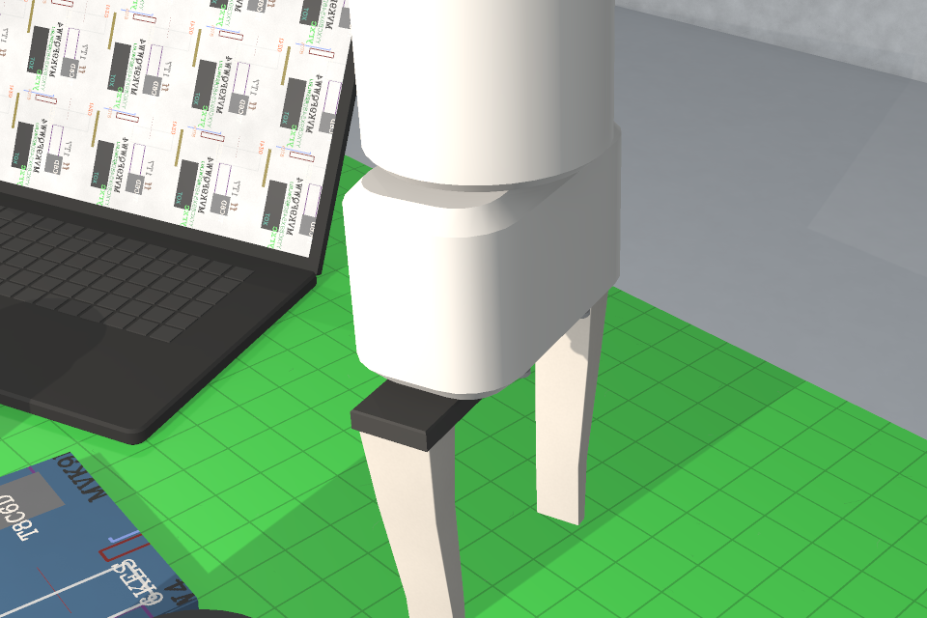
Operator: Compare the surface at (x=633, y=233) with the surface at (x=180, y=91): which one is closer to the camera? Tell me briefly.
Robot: Should be the surface at (x=180, y=91).
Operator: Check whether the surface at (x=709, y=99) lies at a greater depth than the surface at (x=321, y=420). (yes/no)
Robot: Yes
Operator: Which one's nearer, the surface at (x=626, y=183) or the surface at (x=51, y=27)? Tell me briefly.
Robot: The nearer one is the surface at (x=51, y=27).
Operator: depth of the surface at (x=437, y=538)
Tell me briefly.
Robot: The depth is 34.5 centimetres.
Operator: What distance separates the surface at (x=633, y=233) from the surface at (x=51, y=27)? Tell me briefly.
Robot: approx 165.4 centimetres
